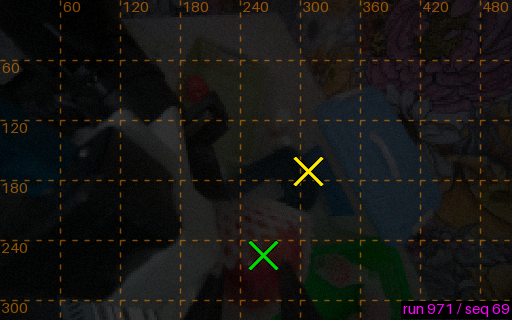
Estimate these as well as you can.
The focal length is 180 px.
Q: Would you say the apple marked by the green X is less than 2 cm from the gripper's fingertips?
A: Yes
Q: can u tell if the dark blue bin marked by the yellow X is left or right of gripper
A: Hmm, right.
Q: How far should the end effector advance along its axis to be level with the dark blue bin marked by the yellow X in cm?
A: 37 cm or so.
